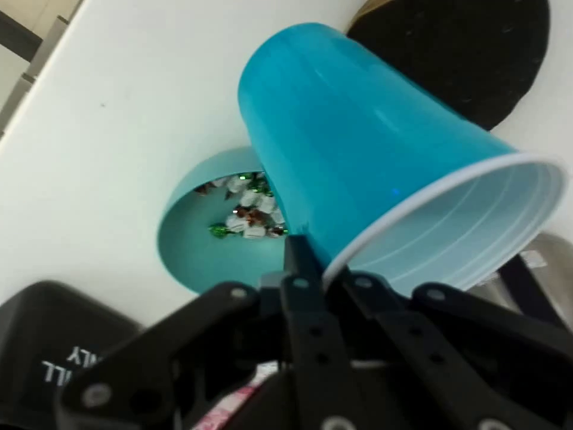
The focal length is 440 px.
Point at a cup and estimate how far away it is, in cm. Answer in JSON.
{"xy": [348, 131], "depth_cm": 15.0}
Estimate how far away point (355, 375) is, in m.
0.08
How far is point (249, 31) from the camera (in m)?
0.31
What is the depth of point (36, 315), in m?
0.47
